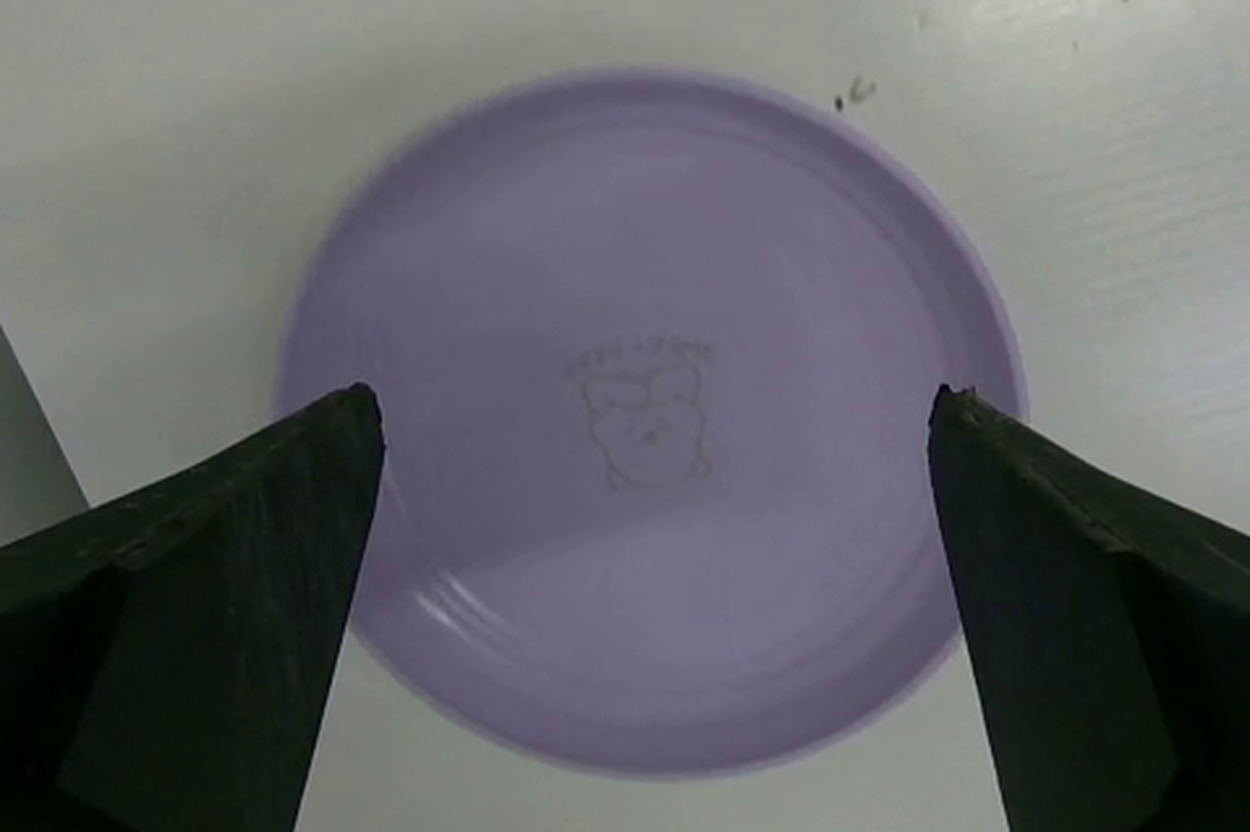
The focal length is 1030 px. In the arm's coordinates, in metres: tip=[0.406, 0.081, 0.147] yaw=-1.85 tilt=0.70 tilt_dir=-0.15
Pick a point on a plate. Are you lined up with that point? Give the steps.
Plate: pixel (655, 315)
Spot straight below the gripper: (721, 271)
Gap right in the image ≈ -0.018 m
Gap up in the image ≈ -0.013 m
Image right, in the arm's axes = (cos(yaw), sin(yaw)) = (cos(-1.85), sin(-1.85)) = (-0.276, -0.961)
Image up, in the arm's axes = (-sin(yaw), cos(yaw)) = (0.961, -0.276)
Move = gap right * image right + gap up * image up = -0.018 * (-0.276, -0.961) + (-0.013) * (0.961, -0.276) = (-0.008, 0.021) m
New position = tip + move = (0.406, 0.081) + (-0.008, 0.021) = (0.398, 0.102) m
Length of the move = sqrt((-0.008)^2 + 0.021^2) = 0.022 m
Lined up (within 0.02 m)? 0.022 >= 0.02, so no
